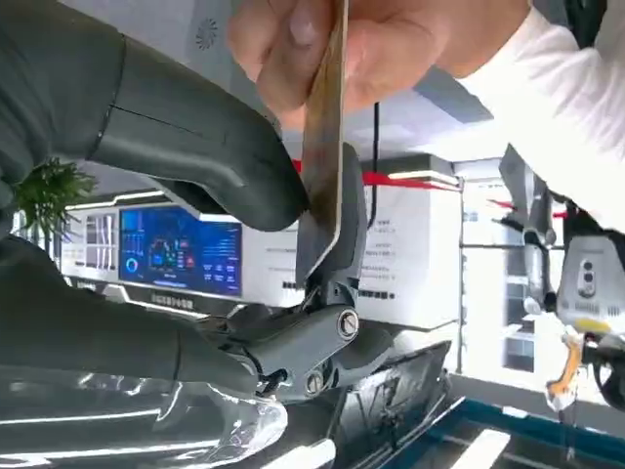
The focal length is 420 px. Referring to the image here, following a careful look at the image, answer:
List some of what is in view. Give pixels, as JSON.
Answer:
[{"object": "card", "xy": [324, 148]}]

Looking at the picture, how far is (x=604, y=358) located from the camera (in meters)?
1.655

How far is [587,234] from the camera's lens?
59.41 inches

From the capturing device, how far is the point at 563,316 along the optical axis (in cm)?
158.3

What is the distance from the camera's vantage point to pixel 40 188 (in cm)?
247.5
